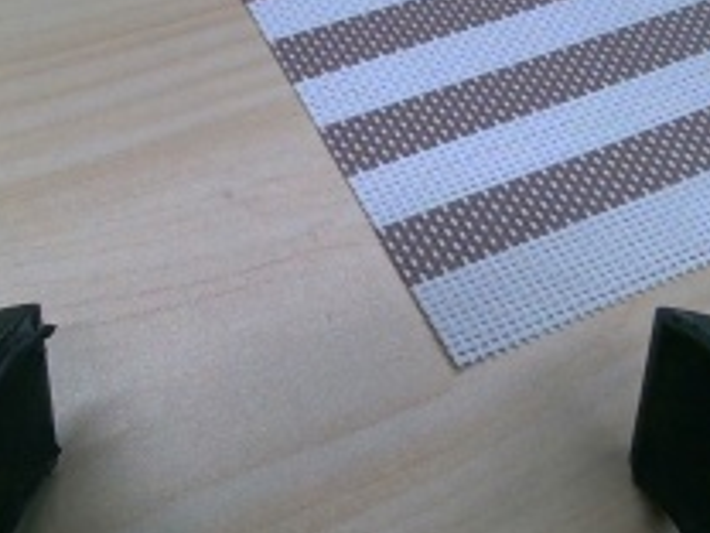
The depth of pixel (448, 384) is 109 millimetres.
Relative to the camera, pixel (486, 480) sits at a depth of 102 millimetres.
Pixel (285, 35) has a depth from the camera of 143 millimetres.
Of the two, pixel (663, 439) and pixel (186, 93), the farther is pixel (186, 93).
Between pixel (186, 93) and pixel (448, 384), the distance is 70 millimetres.
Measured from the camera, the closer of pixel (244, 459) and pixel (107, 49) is pixel (244, 459).
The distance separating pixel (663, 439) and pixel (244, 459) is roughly 53 millimetres.
